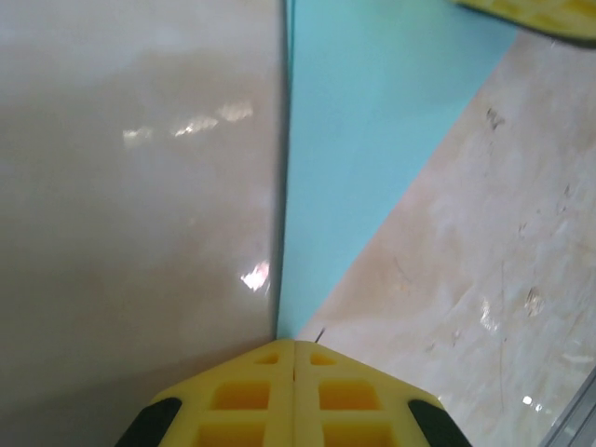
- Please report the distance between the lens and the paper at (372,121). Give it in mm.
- 96 mm, roughly.
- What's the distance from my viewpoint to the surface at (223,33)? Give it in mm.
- Maybe 72 mm.
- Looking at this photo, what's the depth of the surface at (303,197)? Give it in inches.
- 3.5 in.
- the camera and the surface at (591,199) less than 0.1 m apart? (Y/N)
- N
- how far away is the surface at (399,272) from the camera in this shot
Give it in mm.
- The camera is 114 mm from the surface at (399,272).
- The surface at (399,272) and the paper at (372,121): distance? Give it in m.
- Best guess: 0.047 m.
